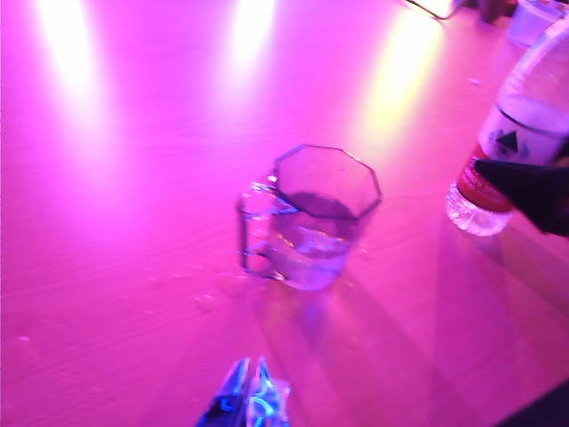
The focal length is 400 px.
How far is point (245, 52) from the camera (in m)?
0.634
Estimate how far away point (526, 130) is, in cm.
35.7
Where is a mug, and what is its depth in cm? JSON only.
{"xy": [318, 197], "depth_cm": 34.1}
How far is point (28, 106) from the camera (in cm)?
45.3
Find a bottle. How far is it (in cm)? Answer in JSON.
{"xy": [524, 129], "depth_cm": 35.7}
